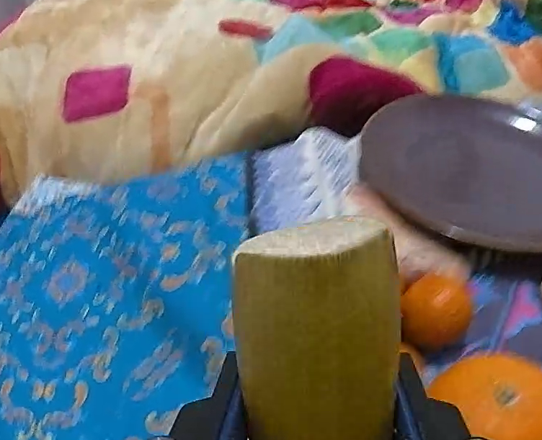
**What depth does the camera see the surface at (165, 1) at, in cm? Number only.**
76.7

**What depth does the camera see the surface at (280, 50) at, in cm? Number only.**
51.3

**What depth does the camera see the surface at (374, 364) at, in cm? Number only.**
8.4

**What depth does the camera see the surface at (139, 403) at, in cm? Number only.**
19.7

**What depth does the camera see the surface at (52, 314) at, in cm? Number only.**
24.4

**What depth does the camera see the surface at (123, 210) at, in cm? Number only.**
28.9

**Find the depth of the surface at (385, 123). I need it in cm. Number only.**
33.4

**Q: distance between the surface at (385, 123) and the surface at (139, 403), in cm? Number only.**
26.4

